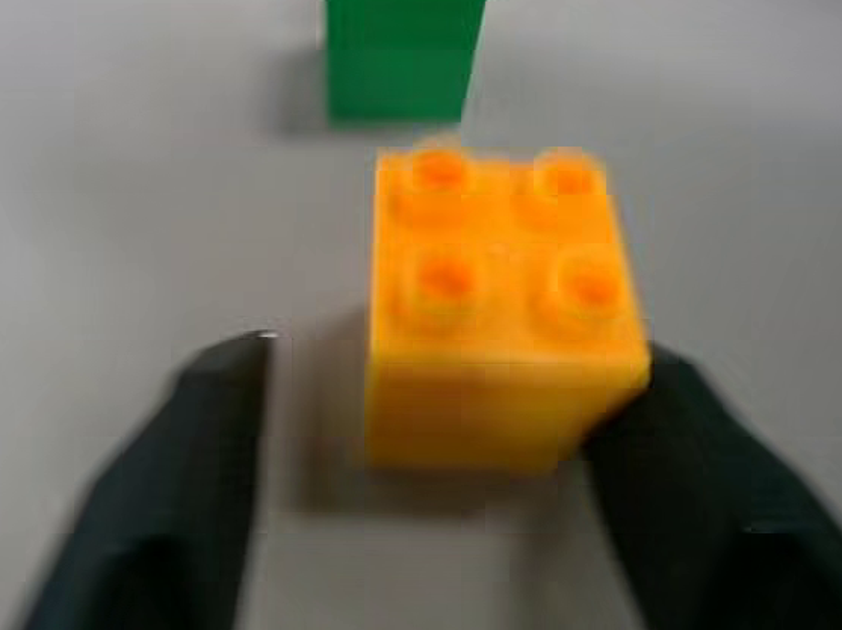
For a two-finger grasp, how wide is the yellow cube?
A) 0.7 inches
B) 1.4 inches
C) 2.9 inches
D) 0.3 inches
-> B)
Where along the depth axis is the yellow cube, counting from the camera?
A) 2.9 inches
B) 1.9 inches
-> A)
